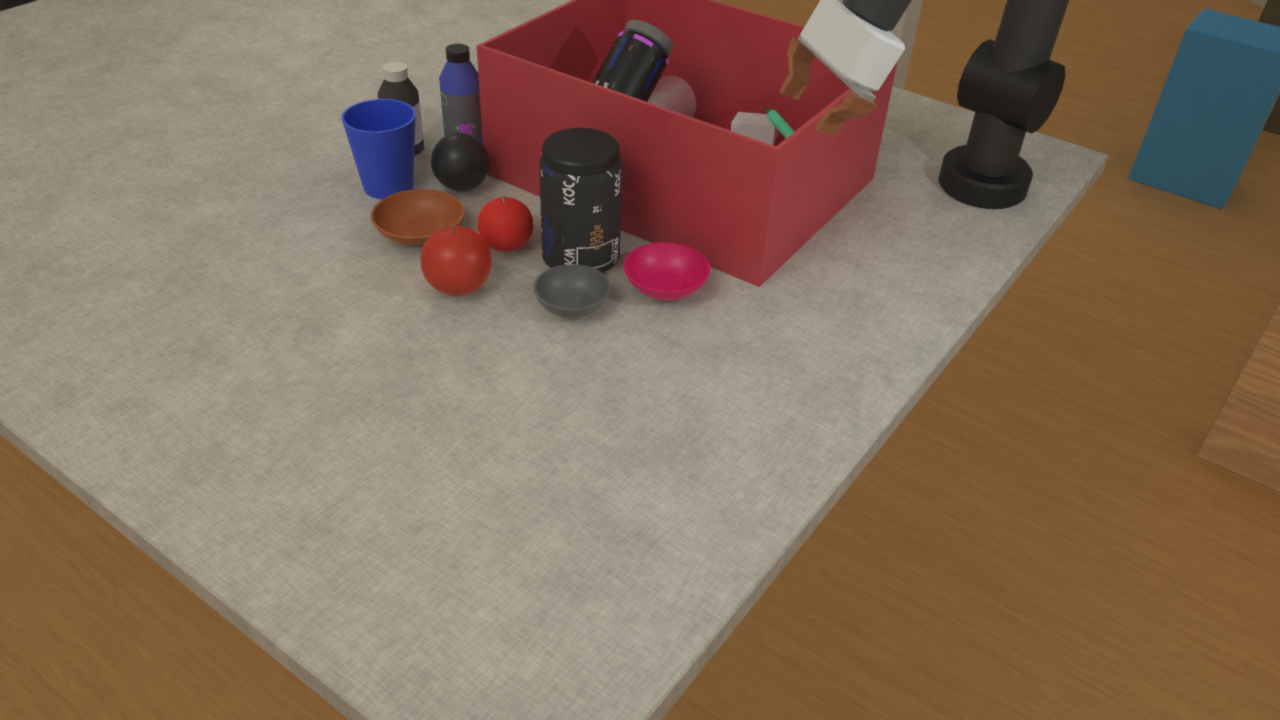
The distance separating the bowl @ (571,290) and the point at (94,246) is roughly 0.54 meters.
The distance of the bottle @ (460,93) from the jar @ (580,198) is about 0.33 meters.
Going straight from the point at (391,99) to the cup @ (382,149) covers 0.08 meters.
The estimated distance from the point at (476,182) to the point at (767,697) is 1.00 meters.
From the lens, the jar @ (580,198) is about 1.07 meters away.
